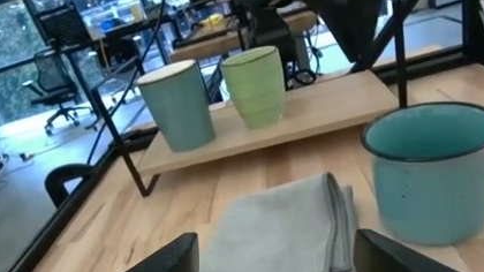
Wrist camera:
Distance from the fingertips to the folded grey-blue cloth at (288, 242): 270 millimeters.
